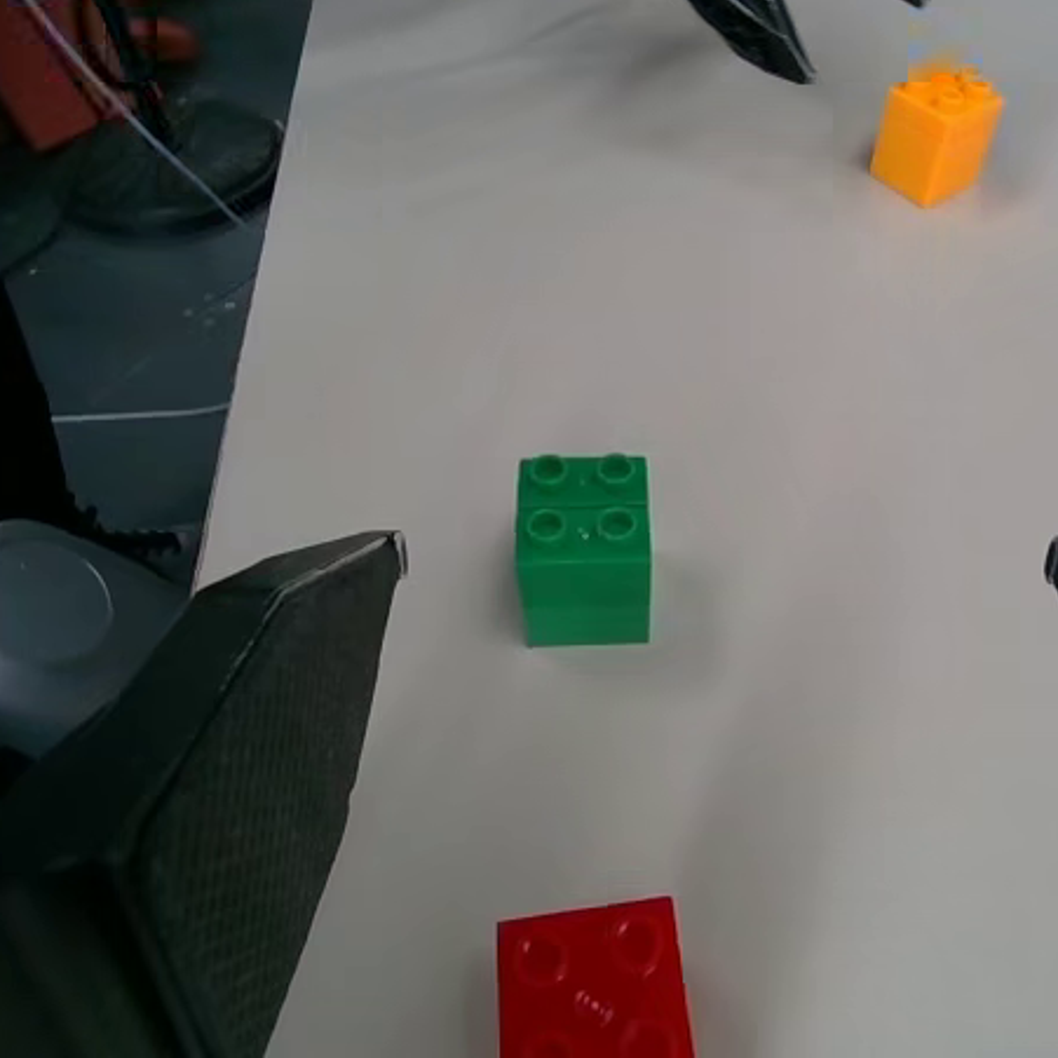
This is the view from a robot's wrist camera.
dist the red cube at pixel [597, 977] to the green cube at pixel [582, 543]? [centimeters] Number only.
8.4

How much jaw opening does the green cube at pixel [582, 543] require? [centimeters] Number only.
2.9

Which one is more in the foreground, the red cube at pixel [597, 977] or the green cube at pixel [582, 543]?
red cube

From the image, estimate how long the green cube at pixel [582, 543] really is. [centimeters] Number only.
4.4

